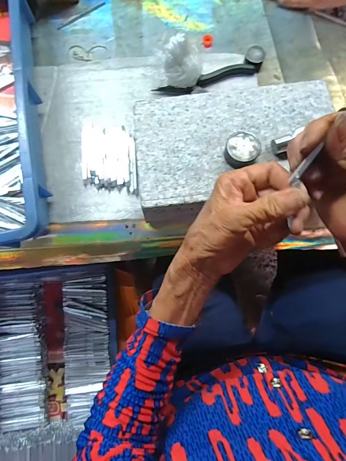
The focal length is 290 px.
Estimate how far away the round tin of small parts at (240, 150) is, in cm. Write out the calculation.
Edge pixels: (224, 150), (261, 150)
Real size ≈ 4.3 cm
Apparent size = 261 − 224 = 37 px
Distance from the camera = focal length × real size / apparent size = 290 × 4.3 / 37 = 33.7 cm
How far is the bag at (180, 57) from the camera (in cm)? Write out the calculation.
Edge pixels: (179, 32), (179, 88)
Real size ≈ 8.1 cm
Apparent size = 88 − 32 = 56 px
Distance from the camera = focal length × real size / apparent size = 290 × 8.1 / 56 = 41.9 cm
